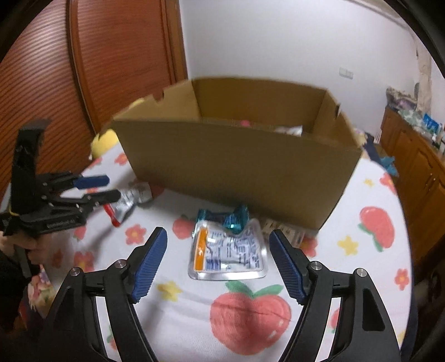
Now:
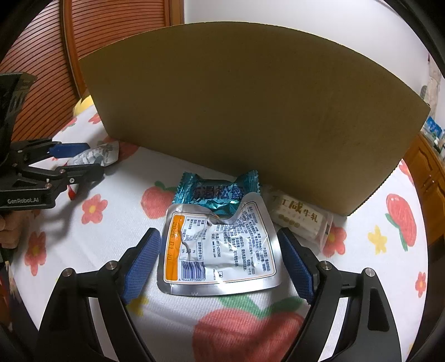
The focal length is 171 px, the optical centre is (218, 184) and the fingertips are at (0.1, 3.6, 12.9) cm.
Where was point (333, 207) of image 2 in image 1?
[304, 224]
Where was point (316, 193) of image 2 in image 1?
[289, 216]
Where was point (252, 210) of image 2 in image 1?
[252, 230]
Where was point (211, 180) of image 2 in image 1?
[217, 213]
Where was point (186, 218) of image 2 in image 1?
[209, 231]
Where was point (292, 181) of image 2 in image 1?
[271, 209]
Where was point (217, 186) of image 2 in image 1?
[221, 217]
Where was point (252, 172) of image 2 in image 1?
[243, 205]
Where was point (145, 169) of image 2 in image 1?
[172, 205]
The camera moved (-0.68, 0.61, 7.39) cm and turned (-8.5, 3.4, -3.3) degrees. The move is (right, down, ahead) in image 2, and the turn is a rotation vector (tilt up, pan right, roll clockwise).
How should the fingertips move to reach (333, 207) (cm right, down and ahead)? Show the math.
Match in image 1: (304, 224)
Lens distortion: too large to triangulate
Depth by eye ≈ 12.0 cm
Right of the camera ≈ 9.7 cm
Down from the camera ≈ 1.9 cm
Offset = (right, down, depth) - fingertips = (9.7, 1.9, 12.0) - (0.1, 3.6, 12.9) = (9.6, -1.7, -0.9) cm
Is that point where the fingertips would close? no
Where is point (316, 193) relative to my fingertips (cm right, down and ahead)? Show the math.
Match in image 1: (289, 216)
Lens distortion: too large to triangulate
Depth by eye ≈ 12.0 cm
Right of the camera ≈ 7.7 cm
Down from the camera ≈ 0.8 cm
Offset = (right, down, depth) - fingertips = (7.7, 0.8, 12.0) - (0.1, 3.6, 12.9) = (7.6, -2.8, -0.9) cm
Is that point where the fingertips would close? no
